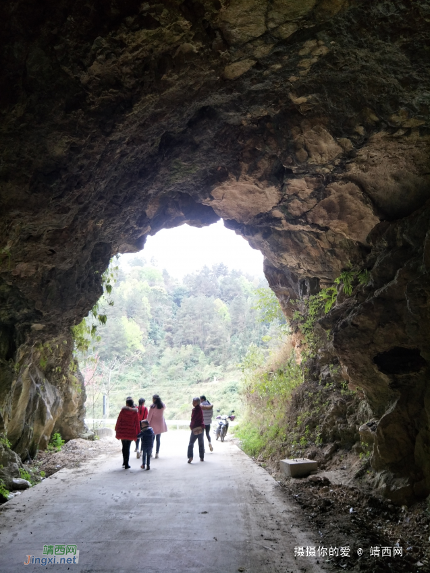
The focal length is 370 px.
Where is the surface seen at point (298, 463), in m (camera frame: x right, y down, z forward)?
(1.45, 3.10, 6.48)

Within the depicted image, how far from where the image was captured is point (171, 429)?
71.9ft

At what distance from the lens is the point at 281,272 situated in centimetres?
1075

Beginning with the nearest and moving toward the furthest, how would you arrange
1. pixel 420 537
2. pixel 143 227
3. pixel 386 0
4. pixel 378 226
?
1. pixel 386 0
2. pixel 420 537
3. pixel 378 226
4. pixel 143 227

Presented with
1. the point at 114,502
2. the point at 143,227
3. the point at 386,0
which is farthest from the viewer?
the point at 143,227

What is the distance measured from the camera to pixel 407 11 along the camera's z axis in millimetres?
3350

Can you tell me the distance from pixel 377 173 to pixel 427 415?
11.3ft

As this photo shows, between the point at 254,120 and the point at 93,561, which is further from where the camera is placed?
the point at 254,120

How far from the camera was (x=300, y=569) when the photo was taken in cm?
316

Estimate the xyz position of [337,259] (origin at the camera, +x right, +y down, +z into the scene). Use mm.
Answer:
(2419, -538, 7301)

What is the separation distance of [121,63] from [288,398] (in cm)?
833

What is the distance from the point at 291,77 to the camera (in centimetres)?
432

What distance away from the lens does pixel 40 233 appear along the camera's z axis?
5.23 m

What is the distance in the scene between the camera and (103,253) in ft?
24.8

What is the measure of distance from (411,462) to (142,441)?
16.9 ft

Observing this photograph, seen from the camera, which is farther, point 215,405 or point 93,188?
point 215,405

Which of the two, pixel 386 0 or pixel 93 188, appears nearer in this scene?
pixel 386 0

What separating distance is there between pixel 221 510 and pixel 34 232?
4.45 metres

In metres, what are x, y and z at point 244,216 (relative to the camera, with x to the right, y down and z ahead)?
(0.60, -1.41, 7.49)

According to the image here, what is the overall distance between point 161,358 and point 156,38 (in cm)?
4306

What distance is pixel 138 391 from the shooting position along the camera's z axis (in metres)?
38.1

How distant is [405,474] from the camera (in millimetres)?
4812

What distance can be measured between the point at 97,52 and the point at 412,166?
14.0 feet
